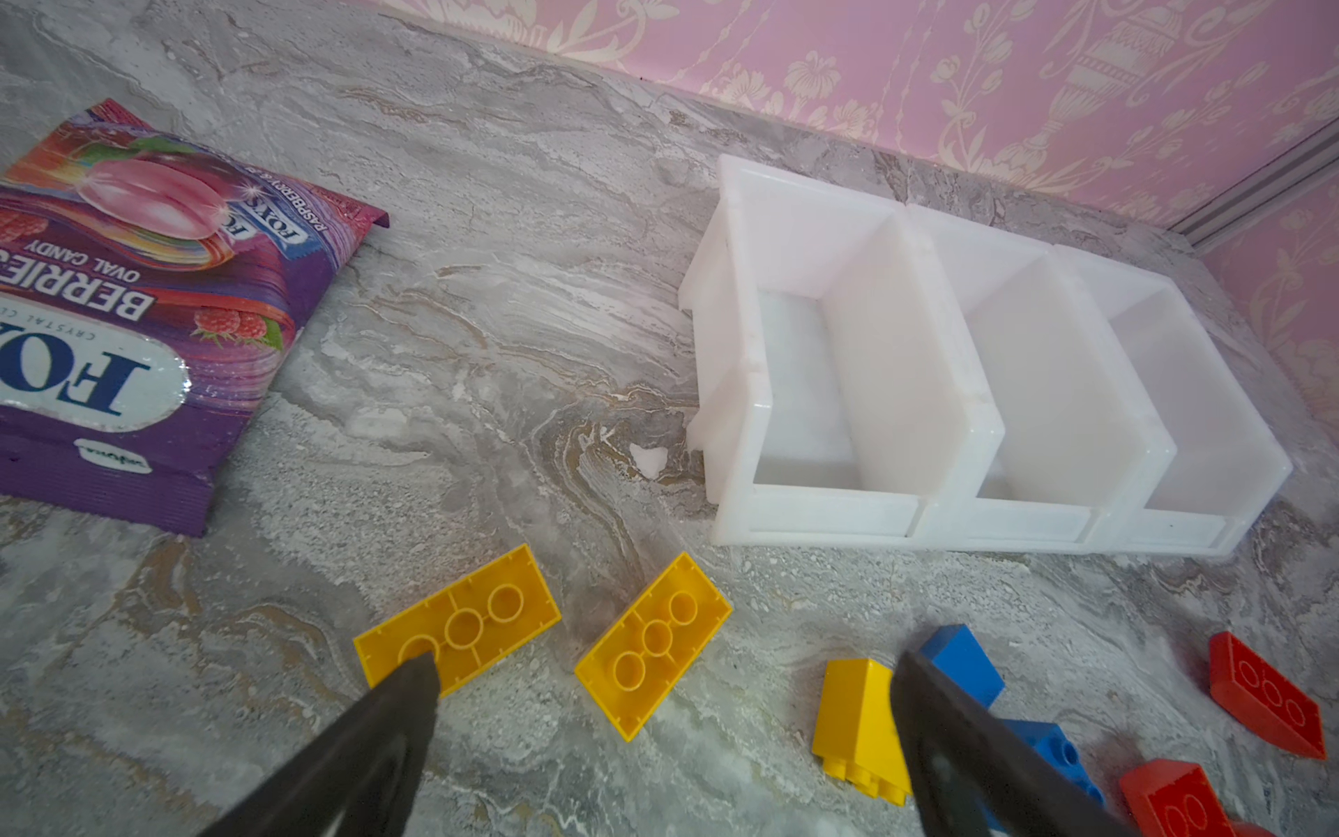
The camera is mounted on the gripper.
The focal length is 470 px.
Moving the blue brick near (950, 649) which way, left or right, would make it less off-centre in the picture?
Left.
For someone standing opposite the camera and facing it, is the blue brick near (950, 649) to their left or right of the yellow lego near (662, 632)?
Left.
